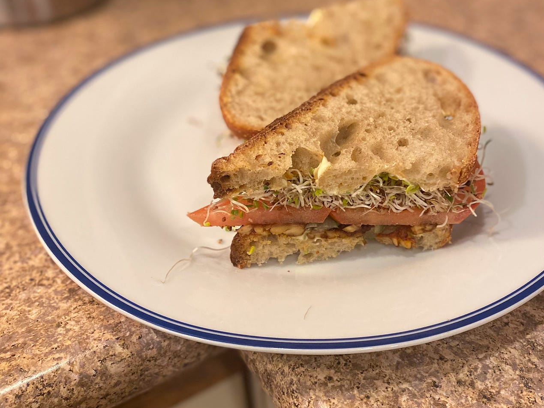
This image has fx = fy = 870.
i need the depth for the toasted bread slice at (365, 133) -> 15.1 inches
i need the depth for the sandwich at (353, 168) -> 14.2 inches
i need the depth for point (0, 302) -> 14.5 inches
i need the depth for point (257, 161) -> 14.3 inches
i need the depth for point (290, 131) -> 14.8 inches
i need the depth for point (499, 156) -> 16.6 inches
